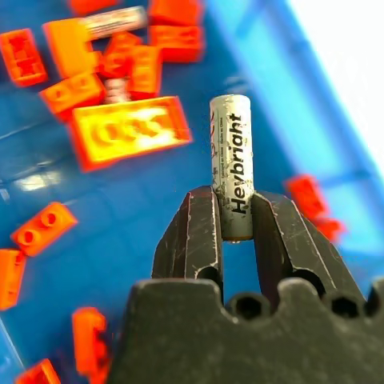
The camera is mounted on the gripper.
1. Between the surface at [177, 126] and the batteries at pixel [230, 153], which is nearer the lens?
batteries at pixel [230, 153]
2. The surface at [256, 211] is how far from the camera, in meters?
0.099
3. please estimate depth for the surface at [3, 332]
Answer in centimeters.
16.7
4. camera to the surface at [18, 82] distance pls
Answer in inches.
7.4
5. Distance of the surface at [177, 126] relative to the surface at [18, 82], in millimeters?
96
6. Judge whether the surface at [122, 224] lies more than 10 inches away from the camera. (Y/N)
N
